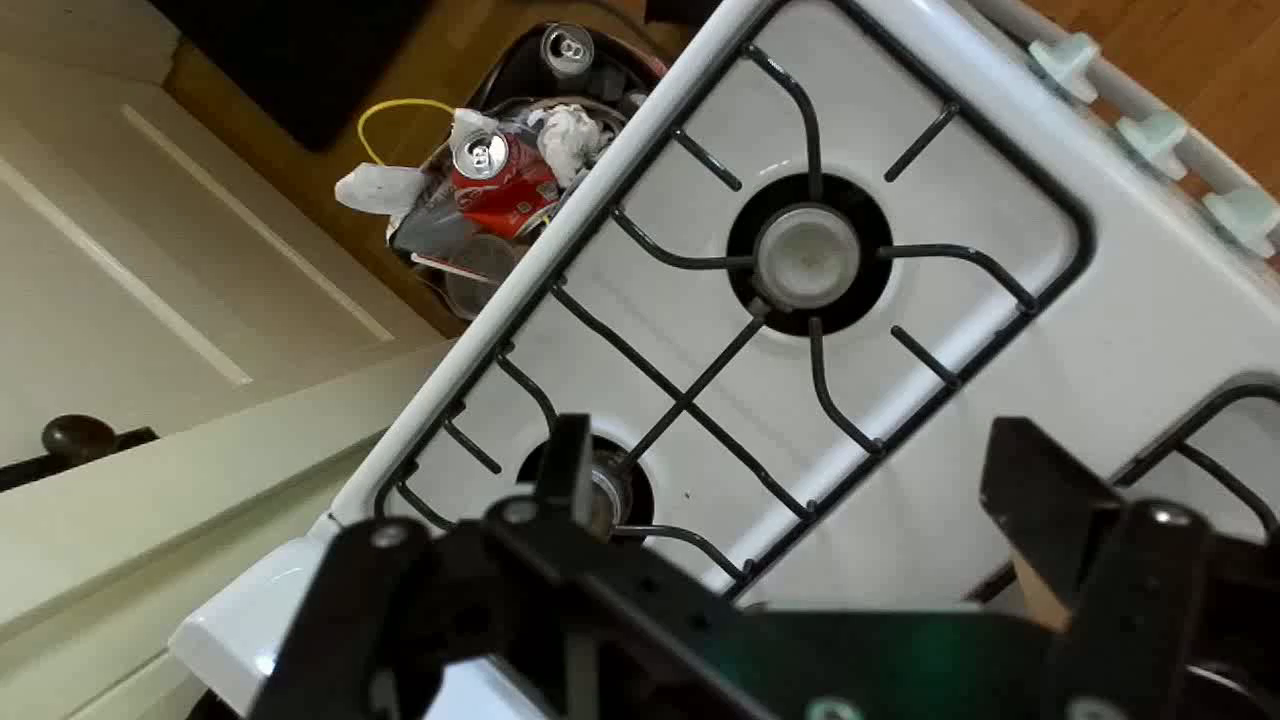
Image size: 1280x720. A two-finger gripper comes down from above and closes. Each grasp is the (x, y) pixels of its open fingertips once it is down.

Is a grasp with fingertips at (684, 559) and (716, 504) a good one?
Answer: Yes

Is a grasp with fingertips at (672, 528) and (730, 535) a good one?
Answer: No

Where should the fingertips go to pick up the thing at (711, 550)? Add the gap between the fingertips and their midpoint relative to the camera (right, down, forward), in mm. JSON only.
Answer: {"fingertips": [[644, 514], [771, 566]], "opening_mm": 88, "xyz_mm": [40, 115, 478]}

